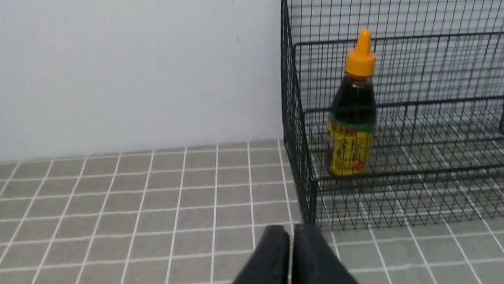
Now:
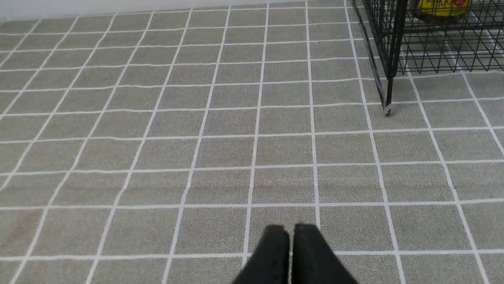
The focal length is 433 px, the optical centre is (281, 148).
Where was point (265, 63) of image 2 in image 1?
[217, 207]
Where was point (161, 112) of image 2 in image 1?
[133, 262]
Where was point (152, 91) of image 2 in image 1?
[124, 240]
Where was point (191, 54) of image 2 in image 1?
[155, 199]
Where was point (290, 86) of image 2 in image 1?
[237, 232]
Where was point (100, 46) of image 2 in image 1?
[75, 193]
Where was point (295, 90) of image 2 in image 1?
[241, 235]
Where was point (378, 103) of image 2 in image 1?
hidden
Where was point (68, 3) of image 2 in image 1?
[44, 148]
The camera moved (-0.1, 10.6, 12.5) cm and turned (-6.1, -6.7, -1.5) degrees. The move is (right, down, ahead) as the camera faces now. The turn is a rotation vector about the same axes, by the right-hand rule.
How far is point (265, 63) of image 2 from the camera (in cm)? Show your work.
In image 1: (217, 207)
Lens distortion: small
Without the rotation = (217, 207) rotated by (6.1, 6.7, 1.5) degrees = (268, 159)
Shift in y = 159 - 63 = 96 px
Pixels from centre = 159 - 148 = 11 px
Depth = (focal length × move down - pixels from centre × move ahead) / shift = (433 × 10.6 - 11 × 12.5) / 96 = (4589.8 - 137.5) / 96 = 4452.3 / 96 = 46.4 cm
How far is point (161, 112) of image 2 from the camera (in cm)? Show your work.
In image 1: (133, 262)
Lens distortion: small
Without the rotation = (133, 262) rotated by (6.1, 6.7, 1.5) degrees = (188, 208)
Shift in y = 208 - 112 = 96 px
Pixels from centre = 208 - 148 = 60 px
Depth = (focal length × move down - pixels from centre × move ahead) / shift = (433 × 10.6 - 60 × 12.5) / 96 = (4589.8 - 750) / 96 = 3839.8 / 96 = 40.0 cm
